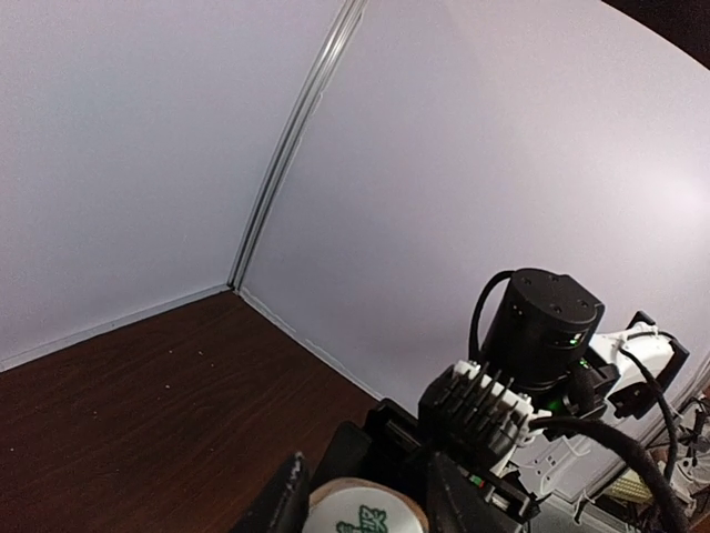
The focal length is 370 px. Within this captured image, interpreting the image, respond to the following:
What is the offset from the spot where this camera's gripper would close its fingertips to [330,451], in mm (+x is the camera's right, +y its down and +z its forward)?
(-18, 32, 77)

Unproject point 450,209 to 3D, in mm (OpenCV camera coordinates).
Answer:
(166, -133, 700)

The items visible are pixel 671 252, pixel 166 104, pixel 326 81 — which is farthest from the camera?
pixel 326 81

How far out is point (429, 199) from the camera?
0.713m

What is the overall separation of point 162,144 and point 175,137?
0.028m

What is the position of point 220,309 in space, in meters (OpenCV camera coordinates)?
(-0.322, 0.069, 0.789)

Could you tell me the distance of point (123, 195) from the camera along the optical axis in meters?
0.499

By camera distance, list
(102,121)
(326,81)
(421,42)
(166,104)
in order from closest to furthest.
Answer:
(102,121) → (166,104) → (421,42) → (326,81)

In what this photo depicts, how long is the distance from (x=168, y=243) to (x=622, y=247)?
2.821 ft

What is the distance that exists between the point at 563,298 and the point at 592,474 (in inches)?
29.57

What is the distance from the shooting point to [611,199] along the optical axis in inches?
22.55

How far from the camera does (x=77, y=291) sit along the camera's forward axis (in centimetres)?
49.1

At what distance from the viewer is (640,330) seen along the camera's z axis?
0.347m

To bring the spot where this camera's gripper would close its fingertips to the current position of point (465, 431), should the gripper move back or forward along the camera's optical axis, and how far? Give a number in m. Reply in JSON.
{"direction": "forward", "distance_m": 0.017}

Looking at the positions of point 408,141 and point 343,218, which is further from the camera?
point 343,218

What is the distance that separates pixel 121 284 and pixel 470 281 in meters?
0.663

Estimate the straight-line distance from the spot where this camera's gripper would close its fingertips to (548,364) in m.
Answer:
0.140

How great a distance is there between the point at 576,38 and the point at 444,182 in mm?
402

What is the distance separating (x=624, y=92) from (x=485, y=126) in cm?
28.6

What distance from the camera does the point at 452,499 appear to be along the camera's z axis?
69mm

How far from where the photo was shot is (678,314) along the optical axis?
1.794ft

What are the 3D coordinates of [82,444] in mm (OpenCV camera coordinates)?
(-383, 226, 372)

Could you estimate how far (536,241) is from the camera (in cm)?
64.6

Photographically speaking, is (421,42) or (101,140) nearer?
(101,140)

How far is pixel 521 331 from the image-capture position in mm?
192

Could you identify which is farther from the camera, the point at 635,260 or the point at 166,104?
the point at 635,260

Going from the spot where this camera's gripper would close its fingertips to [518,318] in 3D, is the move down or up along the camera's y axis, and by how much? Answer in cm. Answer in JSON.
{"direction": "up", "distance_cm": 3.1}
